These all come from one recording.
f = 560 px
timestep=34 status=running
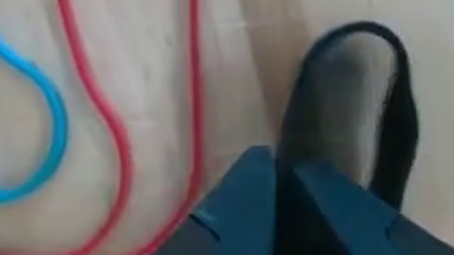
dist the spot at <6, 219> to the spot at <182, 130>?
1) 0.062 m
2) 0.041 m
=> 2
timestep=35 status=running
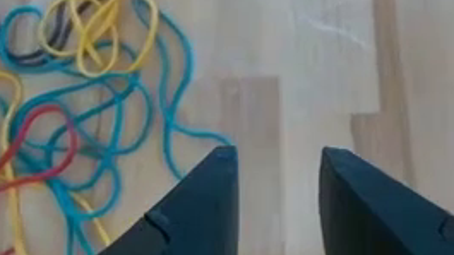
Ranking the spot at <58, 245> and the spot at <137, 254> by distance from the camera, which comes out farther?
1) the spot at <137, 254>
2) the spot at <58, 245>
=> 2
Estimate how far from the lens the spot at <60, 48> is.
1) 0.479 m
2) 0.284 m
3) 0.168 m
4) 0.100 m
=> 2
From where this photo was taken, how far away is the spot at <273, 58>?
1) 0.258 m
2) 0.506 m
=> 1
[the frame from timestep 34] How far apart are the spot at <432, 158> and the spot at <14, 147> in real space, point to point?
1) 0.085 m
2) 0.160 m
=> 1
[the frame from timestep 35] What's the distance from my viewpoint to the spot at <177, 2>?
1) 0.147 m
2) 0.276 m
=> 2
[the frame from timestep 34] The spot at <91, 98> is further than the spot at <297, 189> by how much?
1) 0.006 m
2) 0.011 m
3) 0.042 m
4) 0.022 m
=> 4
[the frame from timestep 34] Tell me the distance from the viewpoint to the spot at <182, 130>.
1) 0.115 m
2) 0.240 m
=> 1
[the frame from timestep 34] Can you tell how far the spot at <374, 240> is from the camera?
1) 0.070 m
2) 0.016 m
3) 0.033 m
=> 1
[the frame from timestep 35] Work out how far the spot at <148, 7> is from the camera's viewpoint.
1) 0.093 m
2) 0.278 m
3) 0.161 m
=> 2
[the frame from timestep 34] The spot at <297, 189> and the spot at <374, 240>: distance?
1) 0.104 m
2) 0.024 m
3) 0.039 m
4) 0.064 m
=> 2
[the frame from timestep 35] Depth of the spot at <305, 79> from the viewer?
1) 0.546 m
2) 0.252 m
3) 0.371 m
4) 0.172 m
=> 2
